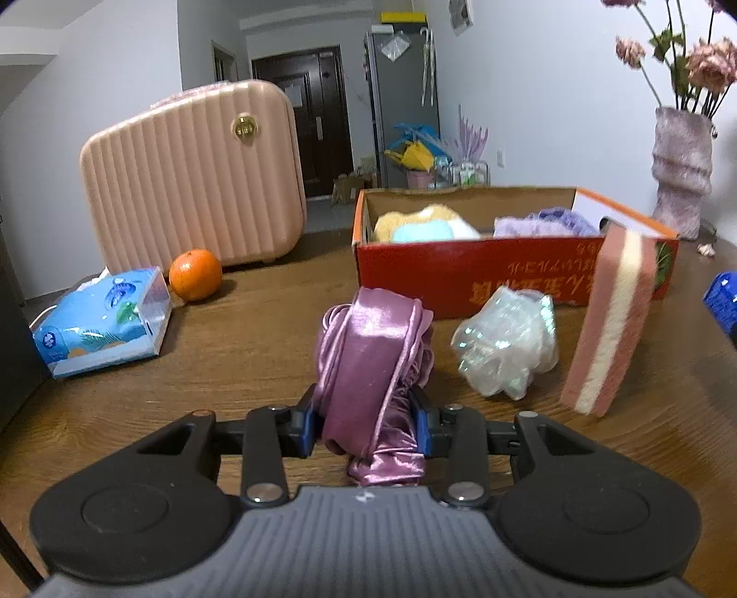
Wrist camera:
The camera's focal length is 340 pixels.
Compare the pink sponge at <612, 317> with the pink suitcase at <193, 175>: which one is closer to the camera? the pink sponge
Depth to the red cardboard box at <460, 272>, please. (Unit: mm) approximately 256 millimeters
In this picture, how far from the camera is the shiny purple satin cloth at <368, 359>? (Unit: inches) approximately 4.3 inches
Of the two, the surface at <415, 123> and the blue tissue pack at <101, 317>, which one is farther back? the surface at <415, 123>
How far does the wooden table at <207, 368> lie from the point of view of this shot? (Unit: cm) approximately 25.4 centimeters
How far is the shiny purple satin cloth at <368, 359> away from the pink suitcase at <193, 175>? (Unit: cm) approximately 36.8 centimeters
